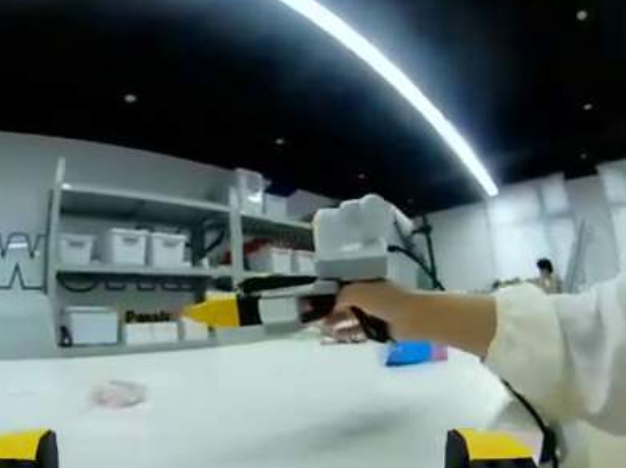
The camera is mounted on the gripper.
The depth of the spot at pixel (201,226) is 328 cm.
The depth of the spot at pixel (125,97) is 238 cm.
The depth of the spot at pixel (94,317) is 203 cm.
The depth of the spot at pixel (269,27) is 214 cm.
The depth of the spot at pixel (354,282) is 30 cm.
